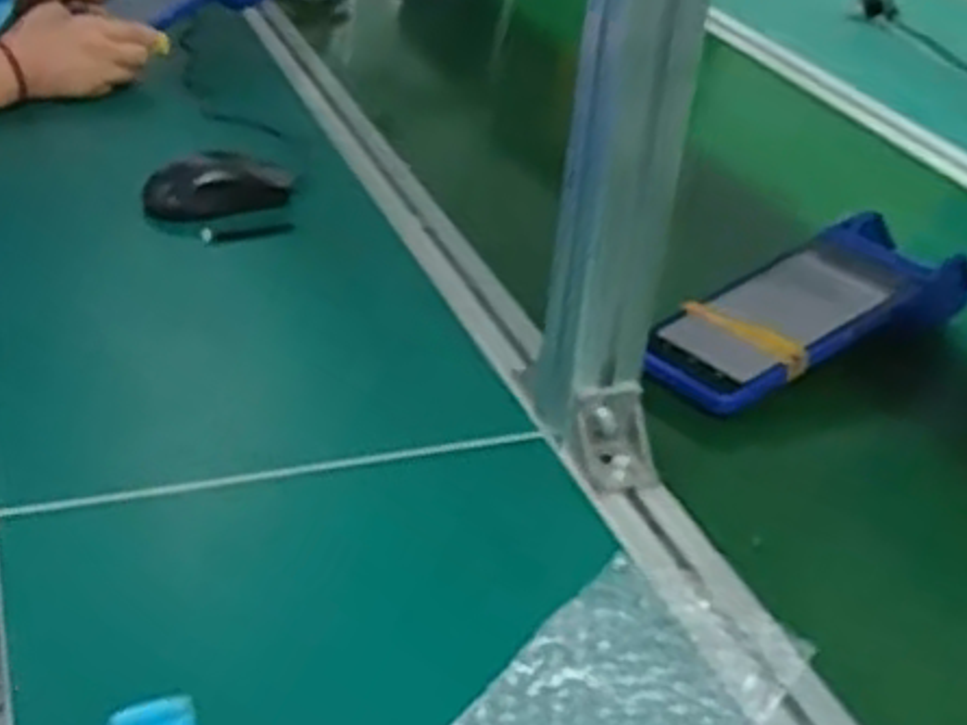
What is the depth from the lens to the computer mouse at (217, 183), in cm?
95.1
